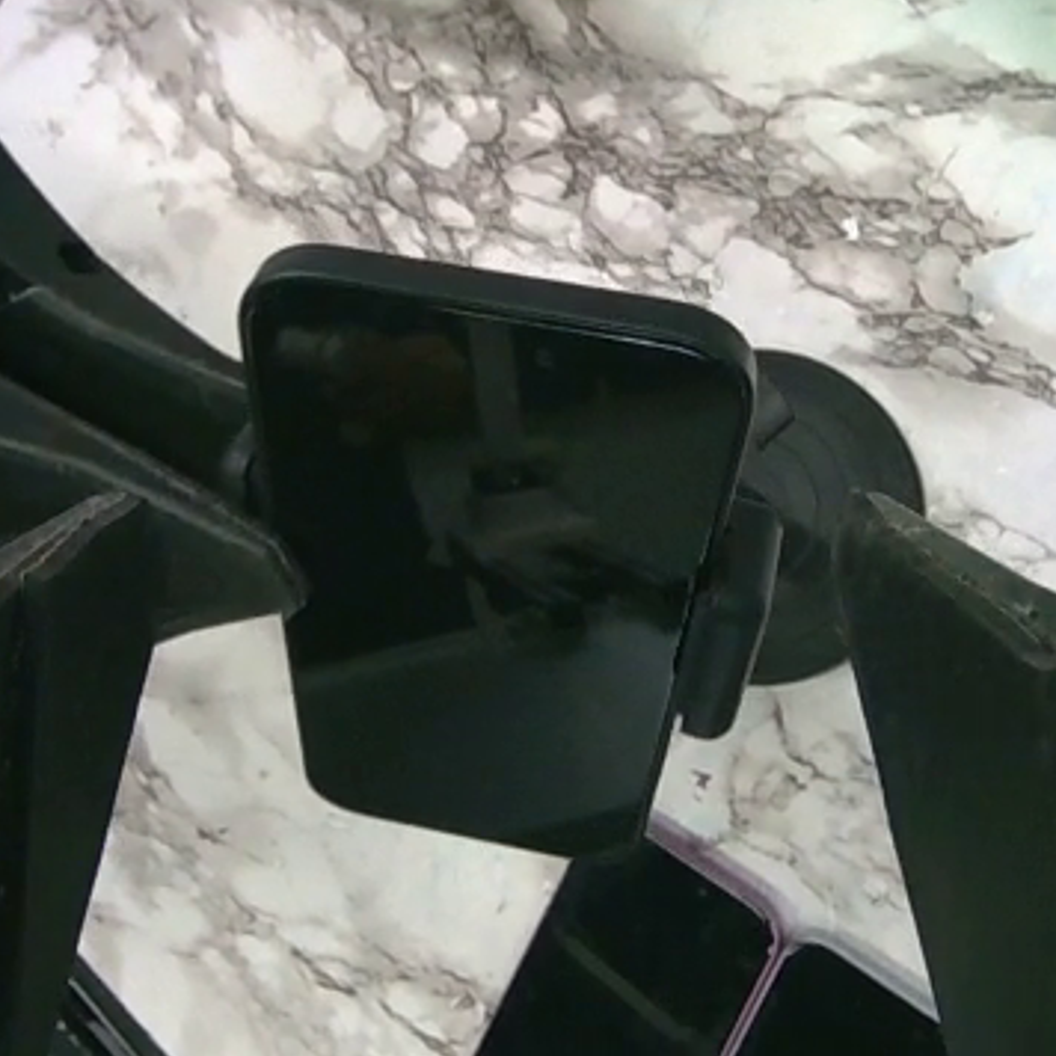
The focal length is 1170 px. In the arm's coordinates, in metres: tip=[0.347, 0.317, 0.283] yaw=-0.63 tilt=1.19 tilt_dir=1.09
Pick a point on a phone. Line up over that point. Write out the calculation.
Phone: pixel (499, 473)
Going straight down, the gripper lands at: (561, 547)
Offset right in the picture ~ -0.006 m
Offset up in the picture ~ 0.009 m
Picture right, in the arm's axes = (cos(yaw), sin(yaw)) = (cos(-0.63), sin(-0.63)) = (0.808, -0.589)
Picture up, in the arm's axes = (-sin(yaw), cos(yaw)) = (0.589, 0.808)
Move = offset right * picture right + offset up * picture up = -0.006 * (0.808, -0.589) + 0.009 * (0.589, 0.808) = (0.000, 0.011) m
Target = tip + move = (0.347, 0.317) + (0.000, 0.011) = (0.347, 0.328) m
Distance to move = sqrt(0.000**2 + 0.011**2) = 0.011 m
Lined up already (within 0.02 m)? 0.011 < 0.02, so yes
